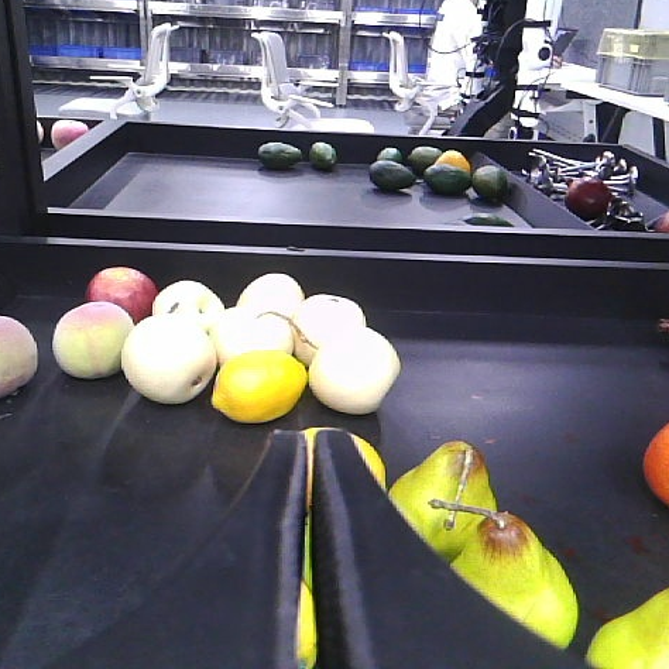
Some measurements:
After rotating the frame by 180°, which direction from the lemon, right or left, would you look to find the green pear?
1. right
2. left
2
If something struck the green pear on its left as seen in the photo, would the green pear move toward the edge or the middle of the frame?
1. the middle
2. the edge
2
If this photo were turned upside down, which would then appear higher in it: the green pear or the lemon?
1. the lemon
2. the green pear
2
